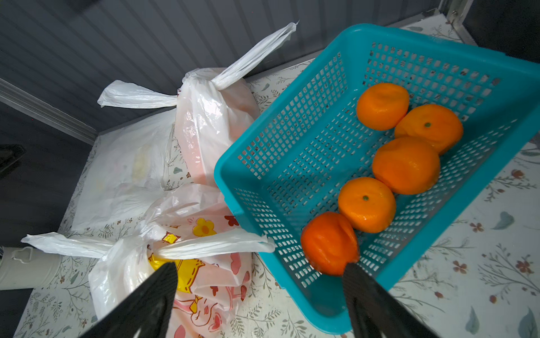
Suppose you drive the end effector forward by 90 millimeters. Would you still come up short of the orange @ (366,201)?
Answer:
yes
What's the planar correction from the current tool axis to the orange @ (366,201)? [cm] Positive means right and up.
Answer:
[14.1, -6.7]
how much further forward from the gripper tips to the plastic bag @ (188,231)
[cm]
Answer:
12.6
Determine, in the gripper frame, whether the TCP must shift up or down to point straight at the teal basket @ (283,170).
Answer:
down
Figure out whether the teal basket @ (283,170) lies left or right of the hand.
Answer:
right
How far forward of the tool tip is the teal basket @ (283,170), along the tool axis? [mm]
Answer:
274
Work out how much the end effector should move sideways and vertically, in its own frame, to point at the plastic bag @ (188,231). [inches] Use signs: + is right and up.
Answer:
[-3.9, -3.9]
